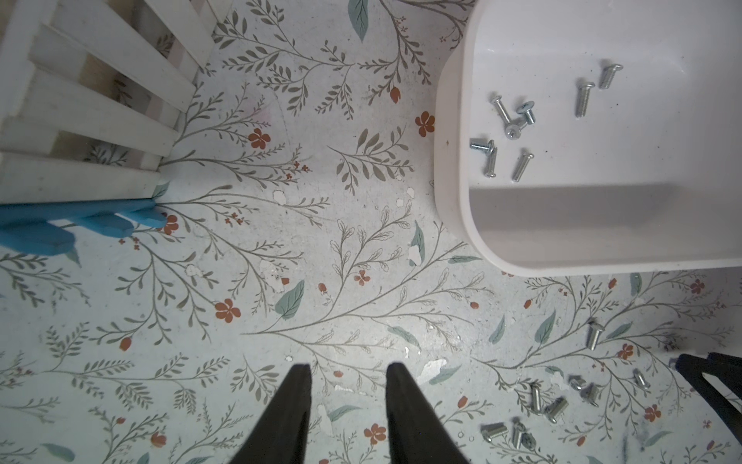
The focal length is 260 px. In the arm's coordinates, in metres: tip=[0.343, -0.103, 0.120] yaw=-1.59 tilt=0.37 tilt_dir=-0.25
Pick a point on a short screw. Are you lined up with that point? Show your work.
Short screw: pixel (596, 329)
Going straight down, the gripper lands at: (343, 280)
Offset right in the picture ≈ 0.227 m
Offset up in the picture ≈ -0.047 m
Picture right, in the arm's axes = (cos(yaw), sin(yaw)) = (cos(-1.59), sin(-1.59)) = (-0.019, -1.000)
Picture up, in the arm's axes = (-sin(yaw), cos(yaw)) = (1.000, -0.019)
Move = offset right * picture right + offset up * picture up = 0.227 * (-0.019, -1.000) + (-0.047) * (1.000, -0.019) = (-0.051, -0.226) m
New position = tip + move = (0.343, -0.103) + (-0.051, -0.226) = (0.292, -0.329) m
Distance to move = sqrt((-0.051)^2 + (-0.226)^2) = 0.232 m
Lined up (within 0.02 m)? 0.232 >= 0.02, so no
